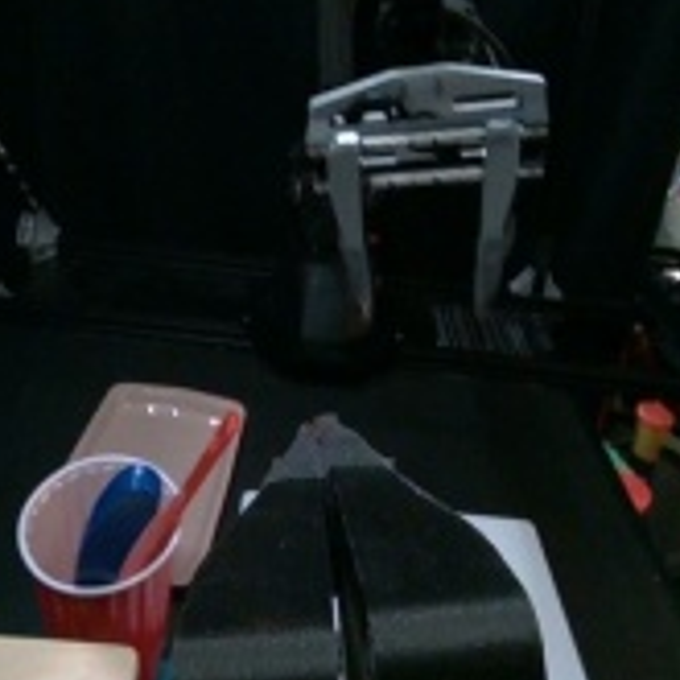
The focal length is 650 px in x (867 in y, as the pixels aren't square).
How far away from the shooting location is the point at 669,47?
0.815m

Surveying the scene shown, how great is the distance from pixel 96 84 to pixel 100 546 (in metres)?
0.698

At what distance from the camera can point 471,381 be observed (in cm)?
76.6

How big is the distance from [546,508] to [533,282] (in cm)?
39.1

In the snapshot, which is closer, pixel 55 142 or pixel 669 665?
pixel 669 665

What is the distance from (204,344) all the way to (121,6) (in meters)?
0.381

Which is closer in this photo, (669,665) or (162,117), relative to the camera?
(669,665)

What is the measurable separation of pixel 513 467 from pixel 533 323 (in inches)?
10.65

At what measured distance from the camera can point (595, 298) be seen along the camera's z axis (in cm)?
93.5

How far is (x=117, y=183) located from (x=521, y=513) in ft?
2.176

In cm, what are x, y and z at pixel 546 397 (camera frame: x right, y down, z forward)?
(23.7, 5.0, 75.6)

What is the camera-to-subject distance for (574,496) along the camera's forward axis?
63.5 centimetres

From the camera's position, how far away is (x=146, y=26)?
0.869 meters

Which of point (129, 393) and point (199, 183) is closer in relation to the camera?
point (129, 393)

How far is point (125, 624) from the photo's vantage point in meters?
0.353

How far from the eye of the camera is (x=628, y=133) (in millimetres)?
863

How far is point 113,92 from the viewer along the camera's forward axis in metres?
0.896

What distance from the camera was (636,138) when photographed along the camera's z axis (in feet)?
2.820

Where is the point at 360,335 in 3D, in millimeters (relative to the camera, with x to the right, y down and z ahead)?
(23, -3, 770)

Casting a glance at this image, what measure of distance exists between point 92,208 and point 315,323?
0.414 m

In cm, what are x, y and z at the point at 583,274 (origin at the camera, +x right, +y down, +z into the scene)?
(34.5, -7.0, 93.8)
